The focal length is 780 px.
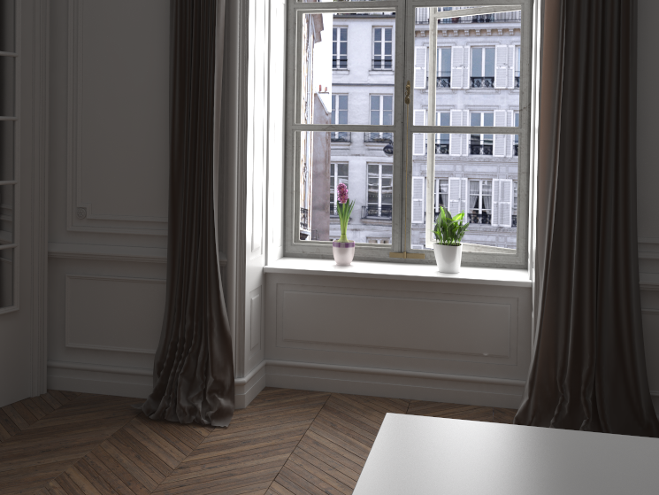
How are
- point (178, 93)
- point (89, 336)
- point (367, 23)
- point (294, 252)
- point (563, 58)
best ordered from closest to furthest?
point (563, 58), point (178, 93), point (89, 336), point (294, 252), point (367, 23)

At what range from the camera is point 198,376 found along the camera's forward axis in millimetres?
4136

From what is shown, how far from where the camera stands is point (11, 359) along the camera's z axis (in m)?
4.23

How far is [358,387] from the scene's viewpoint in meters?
4.49

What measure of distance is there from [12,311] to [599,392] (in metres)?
2.95

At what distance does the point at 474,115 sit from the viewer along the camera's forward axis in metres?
7.25

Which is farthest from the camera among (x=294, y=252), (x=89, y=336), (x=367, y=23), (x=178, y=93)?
(x=367, y=23)

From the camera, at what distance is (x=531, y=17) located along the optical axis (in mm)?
4317

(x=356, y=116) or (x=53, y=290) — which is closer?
(x=53, y=290)

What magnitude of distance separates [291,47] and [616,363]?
98.5 inches

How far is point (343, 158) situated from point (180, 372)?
3812 mm

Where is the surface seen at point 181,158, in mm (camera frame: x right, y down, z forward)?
(-776, -464, 4081)

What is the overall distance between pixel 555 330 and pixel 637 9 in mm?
1550

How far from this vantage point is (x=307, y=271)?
4.42 m

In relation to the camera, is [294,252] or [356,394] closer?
[356,394]

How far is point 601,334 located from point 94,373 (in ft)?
8.78

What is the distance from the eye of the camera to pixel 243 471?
11.5 feet

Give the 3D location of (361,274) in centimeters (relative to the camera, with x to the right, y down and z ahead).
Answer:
(17, 14, 435)

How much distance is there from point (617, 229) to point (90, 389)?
290 cm

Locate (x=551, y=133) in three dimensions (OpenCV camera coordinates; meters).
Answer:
(1.04, -0.53, 3.63)

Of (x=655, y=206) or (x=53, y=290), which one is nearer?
(x=655, y=206)

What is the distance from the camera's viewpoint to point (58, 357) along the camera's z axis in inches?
177

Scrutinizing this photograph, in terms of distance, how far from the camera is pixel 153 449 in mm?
3712
